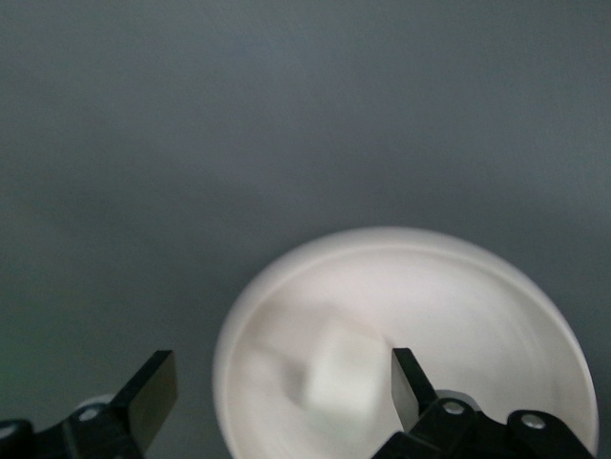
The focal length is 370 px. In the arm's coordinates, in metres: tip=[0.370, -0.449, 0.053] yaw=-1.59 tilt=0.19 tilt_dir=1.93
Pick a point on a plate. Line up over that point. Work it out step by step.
Plate: pixel (477, 316)
Spot straight below the gripper: (308, 321)
Gap right in the image ≈ 0.095 m
Gap up in the image ≈ 0.009 m
Image right, in the arm's axes = (cos(yaw), sin(yaw)) = (cos(-1.59), sin(-1.59)) = (-0.019, -1.000)
Image up, in the arm's axes = (-sin(yaw), cos(yaw)) = (1.000, -0.019)
Move = gap right · image right + gap up · image up = 0.095 · (-0.019, -1.000) + 0.009 · (1.000, -0.019) = (0.007, -0.095) m
Target = tip + move = (0.370, -0.449) + (0.007, -0.095) = (0.377, -0.544) m
Distance to move = √(0.007² + (-0.095)²) = 0.095 m
Already lined up (within 0.02 m)? 0.095 ≥ 0.02, so no
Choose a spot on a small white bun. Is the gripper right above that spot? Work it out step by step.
Small white bun: pixel (344, 379)
Spot straight below the gripper: (308, 321)
Gap right in the image ≈ 0.021 m
Gap up in the image ≈ -0.038 m
Image right, in the arm's axes = (cos(yaw), sin(yaw)) = (cos(-1.59), sin(-1.59)) = (-0.019, -1.000)
Image up, in the arm's axes = (-sin(yaw), cos(yaw)) = (1.000, -0.019)
Move = gap right · image right + gap up · image up = 0.021 · (-0.019, -1.000) + (-0.038) · (1.000, -0.019) = (-0.038, -0.020) m
Target = tip + move = (0.370, -0.449) + (-0.038, -0.020) = (0.332, -0.469) m
Distance to move = √((-0.038)² + (-0.020)²) = 0.043 m
Lined up (within 0.02 m)? 0.043 ≥ 0.02, so no
